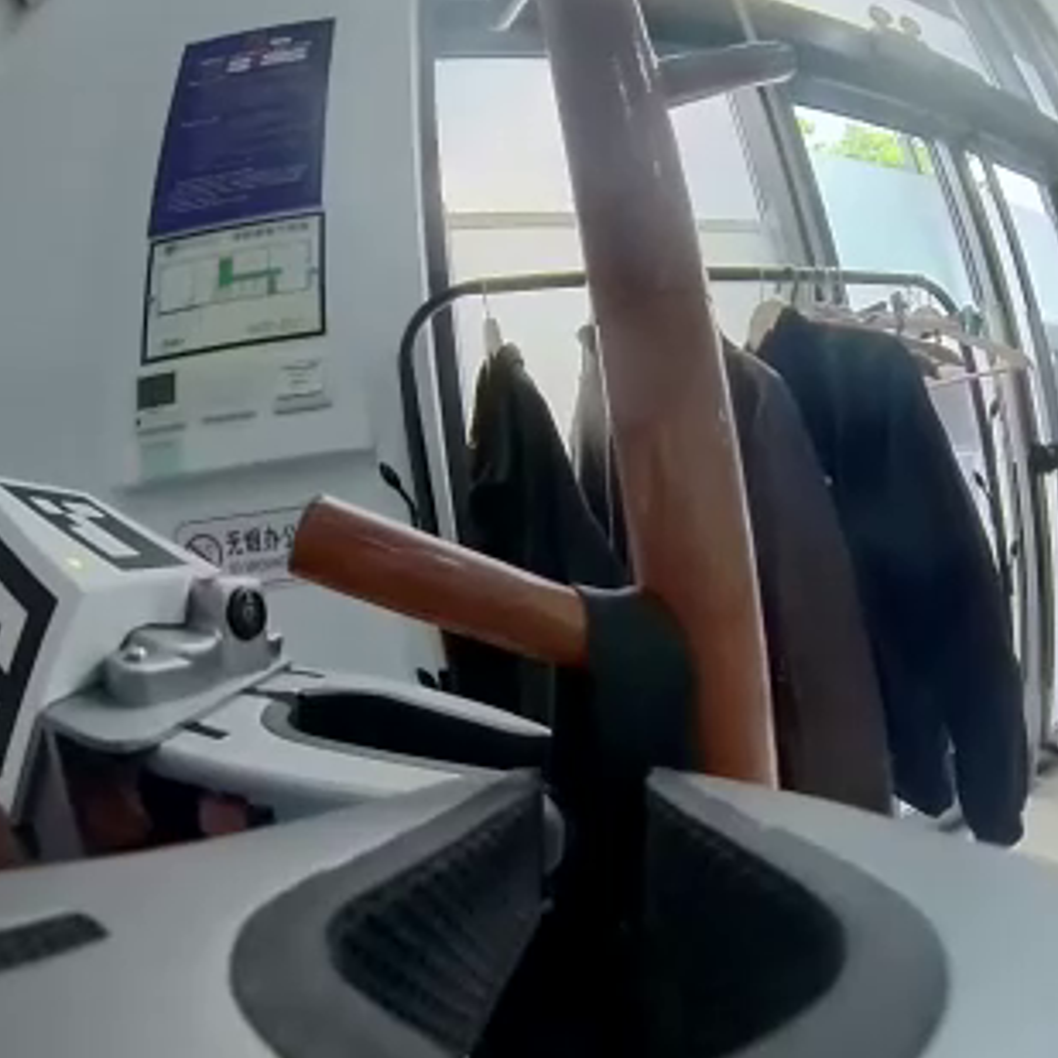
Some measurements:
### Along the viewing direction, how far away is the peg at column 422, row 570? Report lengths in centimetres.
About 10.1 cm.

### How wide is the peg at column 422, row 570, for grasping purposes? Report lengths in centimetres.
About 1.7 cm.

